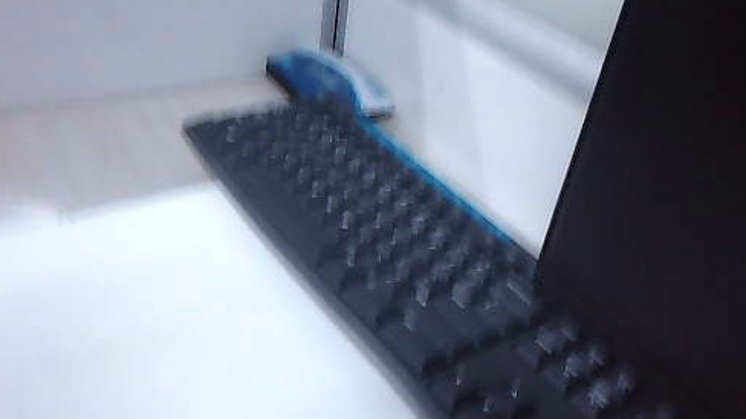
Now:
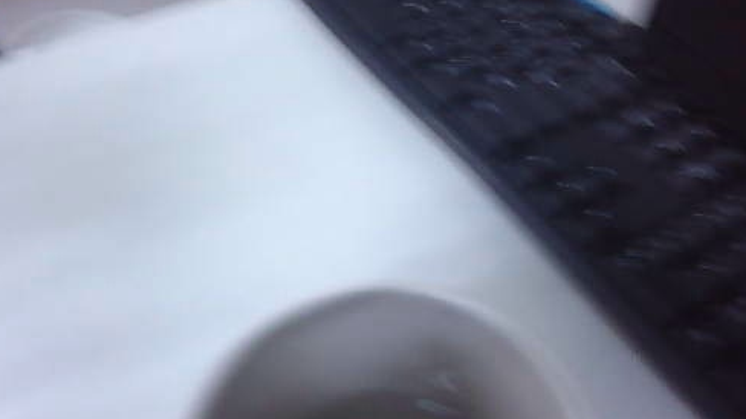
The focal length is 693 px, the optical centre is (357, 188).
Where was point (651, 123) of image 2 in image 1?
[560, 349]
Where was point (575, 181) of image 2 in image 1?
[496, 404]
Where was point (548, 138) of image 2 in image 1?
[469, 360]
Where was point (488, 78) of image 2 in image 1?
[411, 298]
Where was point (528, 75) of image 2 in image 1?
[444, 297]
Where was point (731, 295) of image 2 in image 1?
out of view
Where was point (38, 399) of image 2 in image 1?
out of view
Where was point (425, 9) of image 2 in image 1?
[356, 228]
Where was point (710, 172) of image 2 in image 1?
[614, 400]
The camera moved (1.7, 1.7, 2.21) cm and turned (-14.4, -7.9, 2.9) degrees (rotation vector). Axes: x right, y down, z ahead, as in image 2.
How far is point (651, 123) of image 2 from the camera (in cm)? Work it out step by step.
In image 1: (560, 349)
Lens distortion: small
Corrected for the turn = (560, 349) rotated by (14.4, 7.9, -2.9) degrees = (666, 162)
Shift in y = 162 - 123 = 39 px
Pixels from centre = 162 - 188 = -26 px
Depth = (focal length * move down - pixels from centre * move ahead) / shift = (693 * 1.7 - (-26) * 2.21) / 39 = (1178.1 - (-57.46)) / 39 = 1235.56 / 39 = 31.7 cm
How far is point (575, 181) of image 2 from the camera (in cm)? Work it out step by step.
In image 1: (496, 404)
Lens distortion: small
Corrected for the turn = (496, 404) rotated by (14.4, 7.9, -2.9) degrees = (597, 218)
Shift in y = 218 - 181 = 37 px
Pixels from centre = 218 - 188 = 30 px
Depth = (focal length * move down - pixels from centre * move ahead) / shift = (693 * 1.7 - 30 * 2.21) / 37 = (1178.1 - 66.3) / 37 = 1111.8 / 37 = 30.0 cm
